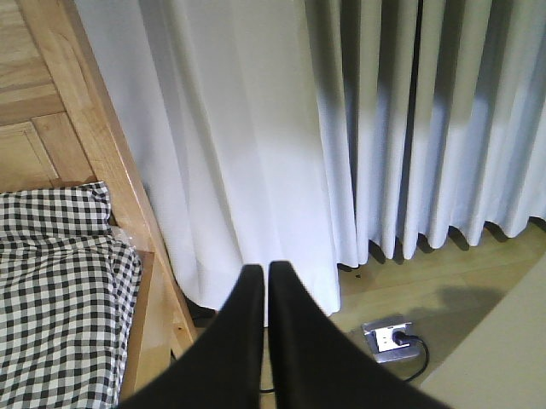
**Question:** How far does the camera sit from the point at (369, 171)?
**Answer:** 112.9cm

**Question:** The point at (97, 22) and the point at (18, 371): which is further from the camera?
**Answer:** The point at (97, 22)

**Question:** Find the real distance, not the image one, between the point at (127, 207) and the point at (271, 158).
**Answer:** 32.3cm

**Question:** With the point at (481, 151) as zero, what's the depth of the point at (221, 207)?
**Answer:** -21.8cm

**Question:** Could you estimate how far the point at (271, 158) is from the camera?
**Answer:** 94.1cm

